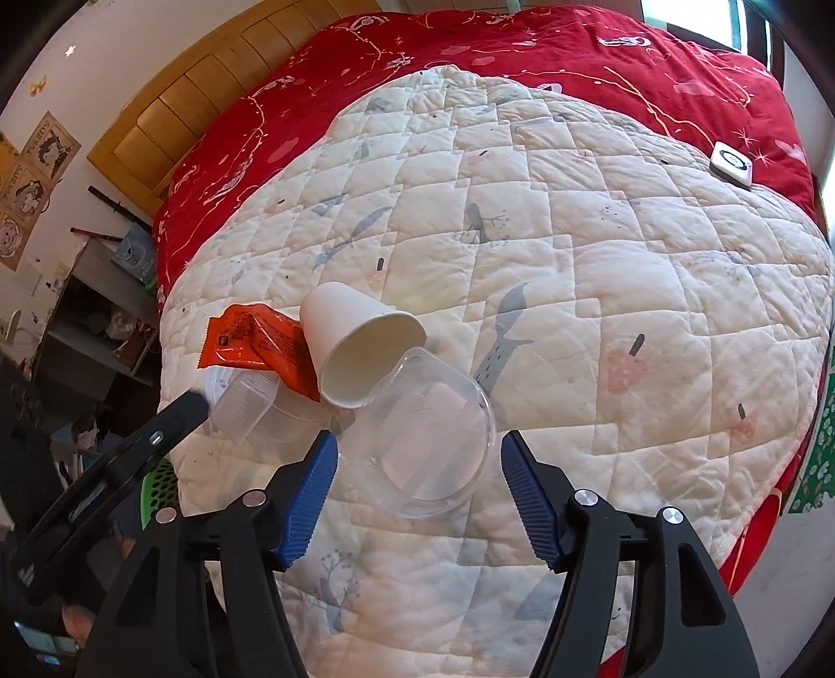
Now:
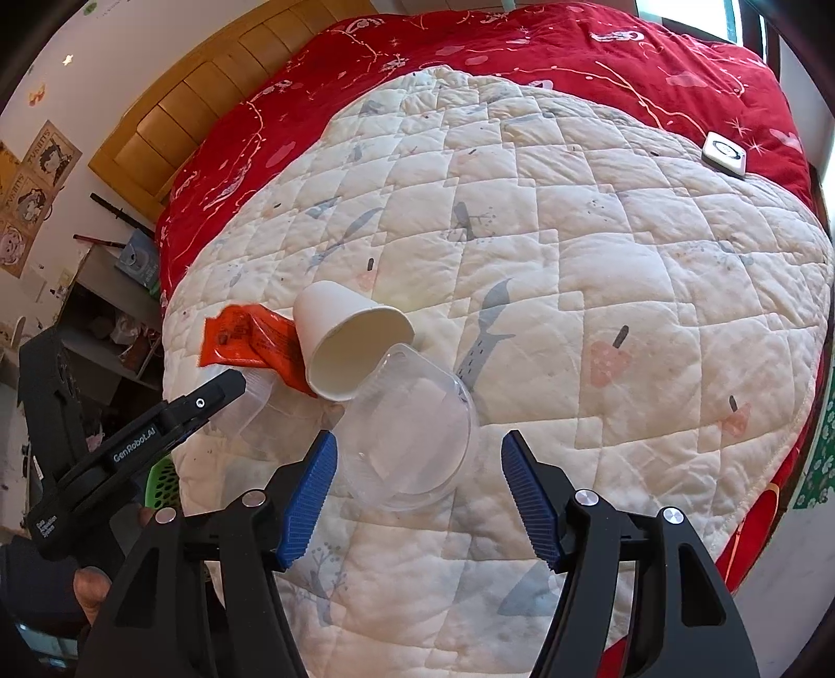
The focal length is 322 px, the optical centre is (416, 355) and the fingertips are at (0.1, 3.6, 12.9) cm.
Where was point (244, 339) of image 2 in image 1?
[245, 340]
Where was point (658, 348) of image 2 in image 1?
[672, 356]
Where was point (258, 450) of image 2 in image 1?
[263, 453]
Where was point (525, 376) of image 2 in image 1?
[544, 382]
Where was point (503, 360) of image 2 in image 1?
[521, 365]
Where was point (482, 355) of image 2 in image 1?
[500, 361]
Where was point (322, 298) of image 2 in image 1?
[332, 300]
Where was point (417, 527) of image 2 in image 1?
[432, 533]
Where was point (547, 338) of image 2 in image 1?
[565, 344]
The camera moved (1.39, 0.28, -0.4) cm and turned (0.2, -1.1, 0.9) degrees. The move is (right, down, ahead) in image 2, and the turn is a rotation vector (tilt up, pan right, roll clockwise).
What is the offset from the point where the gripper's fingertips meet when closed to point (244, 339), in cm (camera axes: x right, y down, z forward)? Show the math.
In image 1: (245, 340)
Lens distortion: too large to triangulate
Estimated depth ≈ 21.1 cm
Right of the camera ≈ -12.6 cm
Down from the camera ≈ -1.1 cm
From the fingertips = (right, down, depth) − fingertips = (-12.6, -1.1, 21.1) − (0.1, 3.6, 12.9) = (-12.7, -4.7, 8.2) cm
Between the fingers? no
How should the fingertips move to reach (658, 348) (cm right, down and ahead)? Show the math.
In image 1: (672, 356)
Lens distortion: too large to triangulate
Estimated depth ≈ 14.3 cm
Right of the camera ≈ 13.5 cm
Down from the camera ≈ -0.4 cm
From the fingertips = (right, down, depth) − fingertips = (13.5, -0.4, 14.3) − (0.1, 3.6, 12.9) = (13.4, -4.0, 1.4) cm
Between the fingers? no
